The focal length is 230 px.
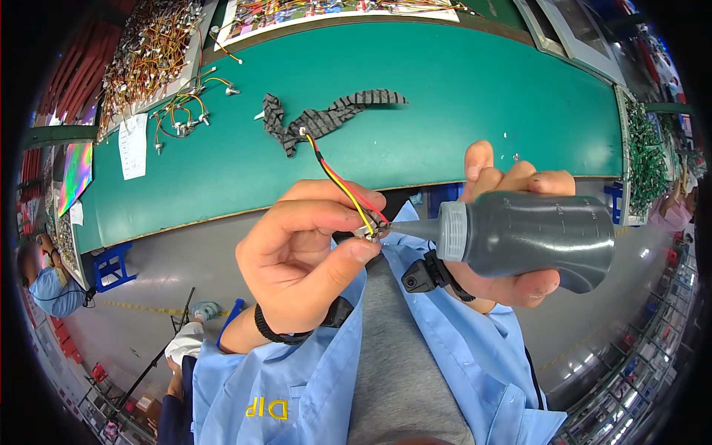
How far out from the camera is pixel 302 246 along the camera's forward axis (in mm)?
159

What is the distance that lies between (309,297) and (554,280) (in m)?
0.13

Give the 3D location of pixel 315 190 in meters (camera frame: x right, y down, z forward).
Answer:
(-0.028, -0.023, 0.127)

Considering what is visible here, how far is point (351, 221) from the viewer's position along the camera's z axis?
11.3 centimetres

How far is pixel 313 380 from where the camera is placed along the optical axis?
166mm

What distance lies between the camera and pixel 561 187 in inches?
3.50

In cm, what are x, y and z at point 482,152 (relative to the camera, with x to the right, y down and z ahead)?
(7.8, -5.2, 13.0)

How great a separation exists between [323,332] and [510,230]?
8.69 inches

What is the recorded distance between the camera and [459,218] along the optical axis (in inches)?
3.83

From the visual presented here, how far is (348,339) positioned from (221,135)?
1.179ft

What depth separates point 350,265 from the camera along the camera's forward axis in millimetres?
124

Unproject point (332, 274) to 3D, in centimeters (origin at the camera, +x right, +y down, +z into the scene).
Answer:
(-1.8, 2.4, 12.3)

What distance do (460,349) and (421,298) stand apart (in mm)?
80

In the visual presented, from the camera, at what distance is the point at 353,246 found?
12.3 cm

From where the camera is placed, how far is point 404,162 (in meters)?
0.33

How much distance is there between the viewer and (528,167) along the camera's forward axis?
105mm
